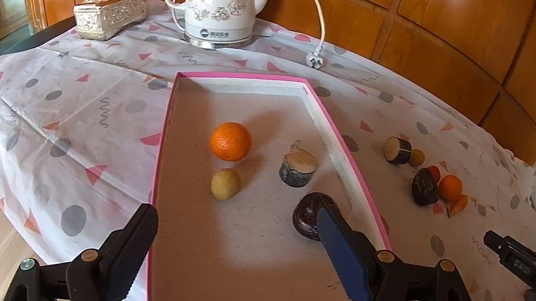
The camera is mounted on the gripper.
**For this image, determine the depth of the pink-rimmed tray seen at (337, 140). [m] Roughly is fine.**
0.25 meters or so.

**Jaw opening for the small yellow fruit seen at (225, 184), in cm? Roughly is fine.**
roughly 3 centimeters

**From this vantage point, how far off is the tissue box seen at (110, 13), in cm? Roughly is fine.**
I'd estimate 44 centimeters.

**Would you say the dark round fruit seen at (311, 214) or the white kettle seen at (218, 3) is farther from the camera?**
I'd go with the white kettle.

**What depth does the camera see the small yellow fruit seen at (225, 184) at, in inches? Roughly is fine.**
About 8 inches.

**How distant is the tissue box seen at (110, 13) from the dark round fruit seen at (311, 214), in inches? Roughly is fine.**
22 inches

